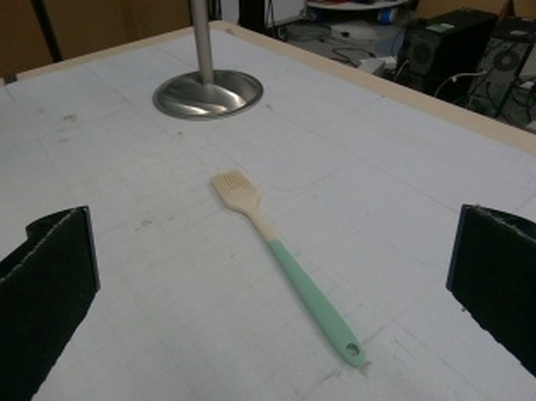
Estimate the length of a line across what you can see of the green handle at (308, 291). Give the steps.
Real span ≈ 10.6 cm
Opposite edges: (272, 241), (362, 366)
Span in the image = √((362 − 272)² + (366 − 241)²) = 154 px
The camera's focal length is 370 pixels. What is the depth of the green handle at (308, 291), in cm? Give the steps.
Distance = focal length × real span ÷ span in the image = 370 × 10.6 ÷ 154 = 25.5 cm
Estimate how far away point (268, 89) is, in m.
0.50
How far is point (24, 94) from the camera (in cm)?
53.4
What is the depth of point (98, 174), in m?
0.38
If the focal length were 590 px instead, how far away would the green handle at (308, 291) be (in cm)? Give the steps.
Distance = focal length × real span ÷ span in the image = 590 × 10.6 ÷ 154 = 40.6 cm
